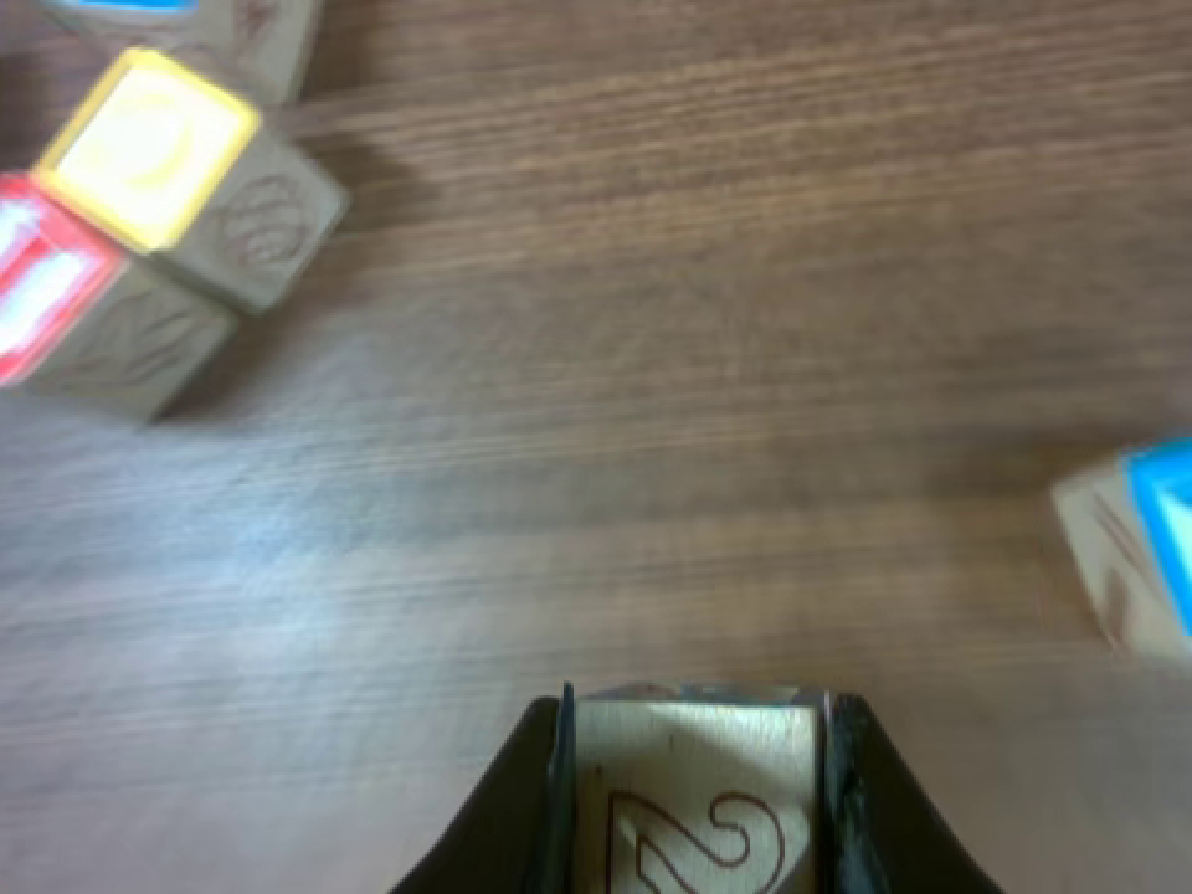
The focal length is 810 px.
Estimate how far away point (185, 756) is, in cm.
14.8
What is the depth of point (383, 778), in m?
0.144
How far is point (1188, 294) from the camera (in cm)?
14.7
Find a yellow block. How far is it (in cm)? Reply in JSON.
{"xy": [155, 137], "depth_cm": 13.8}
